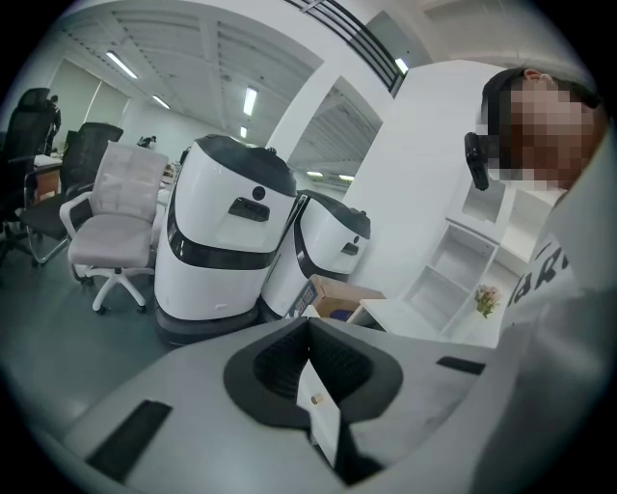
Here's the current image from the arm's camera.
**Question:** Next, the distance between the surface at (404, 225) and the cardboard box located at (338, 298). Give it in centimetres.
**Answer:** Approximately 81.2 centimetres.

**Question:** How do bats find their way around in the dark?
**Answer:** Many bats use echolocation, making high-pitched sounds and listening for the echoes.

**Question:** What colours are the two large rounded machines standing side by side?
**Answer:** White and black

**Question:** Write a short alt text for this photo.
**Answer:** A fisheye view of an indoor space with two large rounded machines, some chairs, white shelves and a person at the right whose face is blurred out.

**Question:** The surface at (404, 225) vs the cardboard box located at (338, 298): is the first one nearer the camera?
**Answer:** no

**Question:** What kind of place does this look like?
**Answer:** An office or workshop

